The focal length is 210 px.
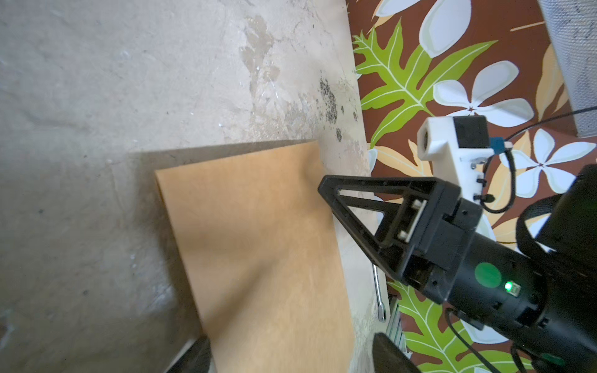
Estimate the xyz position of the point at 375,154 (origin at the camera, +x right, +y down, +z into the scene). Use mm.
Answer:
(170, -62, 457)

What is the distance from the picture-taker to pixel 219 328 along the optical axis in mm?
106

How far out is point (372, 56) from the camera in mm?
444

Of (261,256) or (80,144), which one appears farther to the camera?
(261,256)

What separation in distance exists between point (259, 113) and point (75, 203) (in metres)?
0.116

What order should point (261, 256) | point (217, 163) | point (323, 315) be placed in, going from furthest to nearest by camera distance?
point (323, 315) > point (261, 256) > point (217, 163)

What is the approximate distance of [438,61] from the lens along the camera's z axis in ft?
1.248

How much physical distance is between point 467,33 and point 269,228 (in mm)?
460

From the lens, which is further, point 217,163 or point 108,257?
point 217,163

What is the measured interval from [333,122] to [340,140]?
0.095ft

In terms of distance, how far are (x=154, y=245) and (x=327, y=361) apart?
0.583 ft

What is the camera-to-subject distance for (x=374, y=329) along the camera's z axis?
1.045 ft

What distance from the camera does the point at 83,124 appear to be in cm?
8.0

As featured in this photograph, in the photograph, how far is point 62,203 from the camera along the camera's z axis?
0.073m

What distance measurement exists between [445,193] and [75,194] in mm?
185

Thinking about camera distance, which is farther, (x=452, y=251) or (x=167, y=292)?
(x=452, y=251)

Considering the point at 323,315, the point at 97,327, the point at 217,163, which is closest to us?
the point at 97,327

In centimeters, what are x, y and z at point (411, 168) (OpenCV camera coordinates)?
(23.0, -2.9, 42.0)

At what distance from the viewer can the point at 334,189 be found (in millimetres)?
166

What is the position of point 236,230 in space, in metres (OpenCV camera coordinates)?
(-0.036, 0.025, 0.123)

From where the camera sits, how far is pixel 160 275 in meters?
0.094

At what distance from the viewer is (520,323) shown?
13.6 centimetres

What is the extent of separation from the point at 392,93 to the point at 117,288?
0.485 metres
